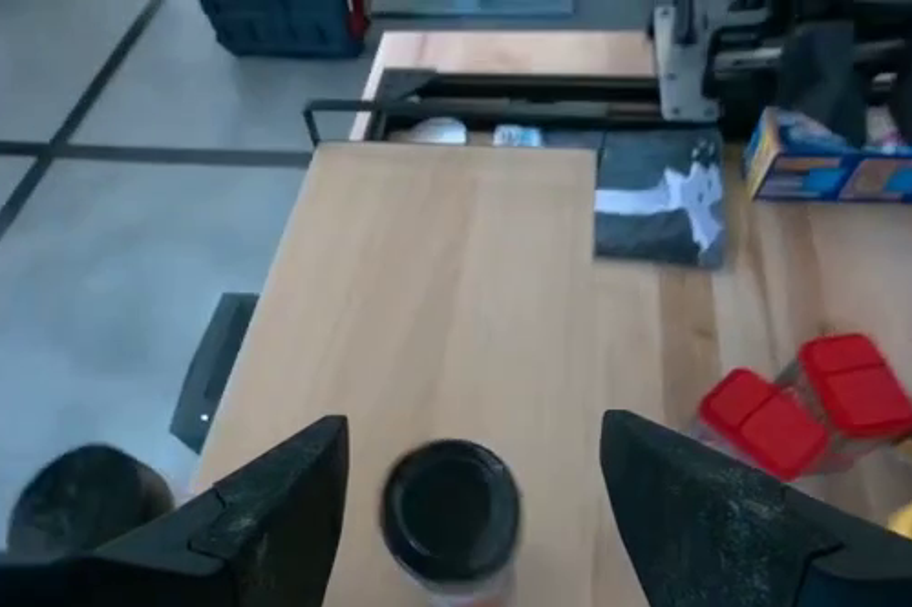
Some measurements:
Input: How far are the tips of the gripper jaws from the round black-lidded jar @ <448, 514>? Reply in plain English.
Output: Measured at the fingertips, my distance to the round black-lidded jar @ <448, 514> is 0.077 m.
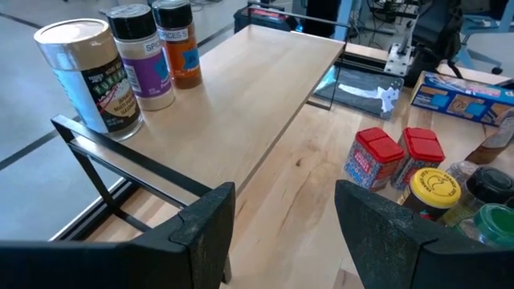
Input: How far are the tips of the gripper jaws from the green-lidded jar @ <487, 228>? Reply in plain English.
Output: Measured at the fingertips, my distance to the green-lidded jar @ <487, 228> is 0.274 m.
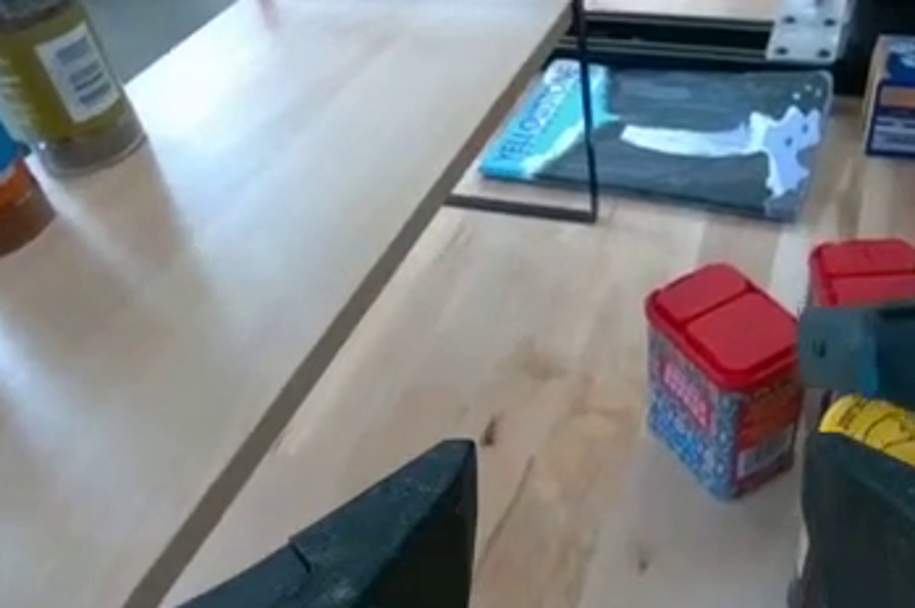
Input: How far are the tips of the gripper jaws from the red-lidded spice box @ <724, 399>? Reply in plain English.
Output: Measured at the fingertips, my distance to the red-lidded spice box @ <724, 399> is 0.236 m.
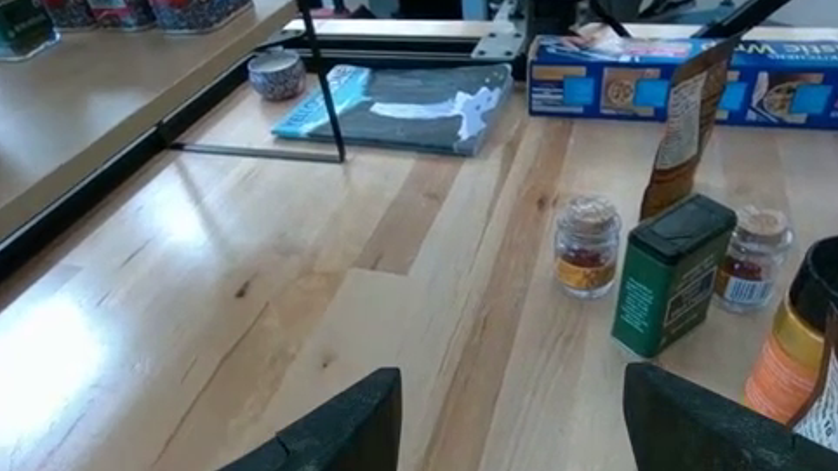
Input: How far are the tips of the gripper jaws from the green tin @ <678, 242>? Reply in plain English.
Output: Measured at the fingertips, my distance to the green tin @ <678, 242> is 0.210 m.
